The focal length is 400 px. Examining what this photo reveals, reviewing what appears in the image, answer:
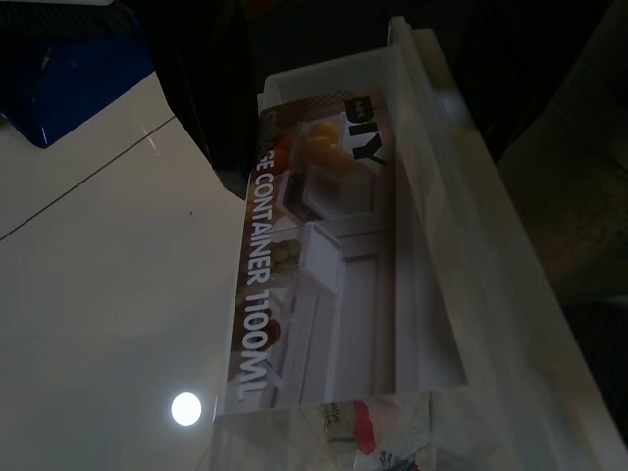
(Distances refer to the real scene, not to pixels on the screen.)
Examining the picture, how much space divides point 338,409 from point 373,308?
0.020m

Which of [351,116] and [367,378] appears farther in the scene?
[351,116]

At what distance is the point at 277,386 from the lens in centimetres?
7.2

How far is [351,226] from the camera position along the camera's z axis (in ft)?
0.280

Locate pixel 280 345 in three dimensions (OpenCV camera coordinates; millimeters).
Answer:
(-6, 21, 74)

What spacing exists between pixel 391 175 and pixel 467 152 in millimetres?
20

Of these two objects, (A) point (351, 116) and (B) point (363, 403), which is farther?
(A) point (351, 116)

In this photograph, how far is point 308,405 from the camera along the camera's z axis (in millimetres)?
71

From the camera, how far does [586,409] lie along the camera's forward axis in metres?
0.062

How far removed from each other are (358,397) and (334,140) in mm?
58

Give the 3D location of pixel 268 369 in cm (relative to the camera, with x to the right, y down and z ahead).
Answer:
(-0.8, 2.5, 7.2)

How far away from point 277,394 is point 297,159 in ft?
0.168

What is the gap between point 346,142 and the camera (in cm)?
9.6

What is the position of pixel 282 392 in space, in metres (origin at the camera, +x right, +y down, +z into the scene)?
(-0.006, 0.029, 0.071)

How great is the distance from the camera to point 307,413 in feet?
0.233

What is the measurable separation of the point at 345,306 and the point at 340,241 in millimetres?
14

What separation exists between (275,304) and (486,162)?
4.8 cm

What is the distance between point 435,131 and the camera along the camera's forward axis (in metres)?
0.080

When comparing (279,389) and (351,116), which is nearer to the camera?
(279,389)

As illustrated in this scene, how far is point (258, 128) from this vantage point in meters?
0.099

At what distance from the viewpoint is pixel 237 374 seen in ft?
0.236
